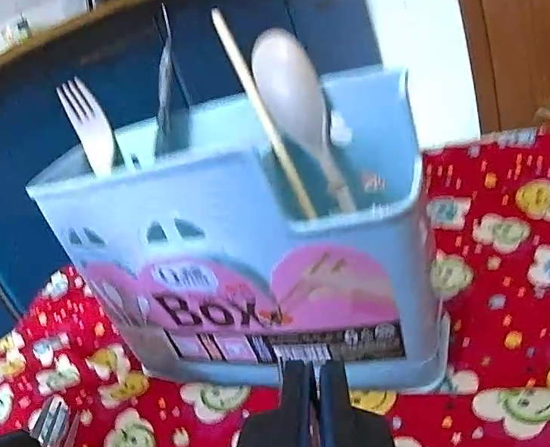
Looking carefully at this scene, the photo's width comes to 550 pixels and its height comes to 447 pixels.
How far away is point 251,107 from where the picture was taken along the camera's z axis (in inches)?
8.38

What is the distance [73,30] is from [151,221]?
1.960 ft

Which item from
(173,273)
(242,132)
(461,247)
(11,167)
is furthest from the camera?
(11,167)

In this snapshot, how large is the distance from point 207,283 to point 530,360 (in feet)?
0.52

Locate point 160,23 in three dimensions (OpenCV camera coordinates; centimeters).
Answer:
(-21.0, -36.2, 77.0)

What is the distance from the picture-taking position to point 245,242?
0.582ft

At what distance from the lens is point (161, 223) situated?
186 mm

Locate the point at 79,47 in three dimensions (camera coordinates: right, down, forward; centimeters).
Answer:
(-31.2, -28.2, 65.6)

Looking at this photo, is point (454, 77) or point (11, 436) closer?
point (11, 436)

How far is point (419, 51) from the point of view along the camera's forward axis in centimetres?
130.3

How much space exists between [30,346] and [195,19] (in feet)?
2.25

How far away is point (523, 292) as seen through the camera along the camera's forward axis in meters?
0.23

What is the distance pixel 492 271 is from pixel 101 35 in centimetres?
68.6

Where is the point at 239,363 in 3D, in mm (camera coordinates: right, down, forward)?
(-18, 70, 226)

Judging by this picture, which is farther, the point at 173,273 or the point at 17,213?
the point at 17,213

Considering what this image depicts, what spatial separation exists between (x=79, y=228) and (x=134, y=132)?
0.06 m

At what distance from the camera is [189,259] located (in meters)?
0.19

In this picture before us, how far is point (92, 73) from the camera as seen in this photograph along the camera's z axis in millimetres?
684

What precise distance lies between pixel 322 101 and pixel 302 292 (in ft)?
0.27

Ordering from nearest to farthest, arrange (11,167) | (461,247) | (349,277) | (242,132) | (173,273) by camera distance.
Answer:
(349,277) → (173,273) → (242,132) → (461,247) → (11,167)

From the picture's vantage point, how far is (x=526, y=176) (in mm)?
313

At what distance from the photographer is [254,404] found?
21.6 cm

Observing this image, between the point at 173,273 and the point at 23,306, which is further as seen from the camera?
the point at 23,306
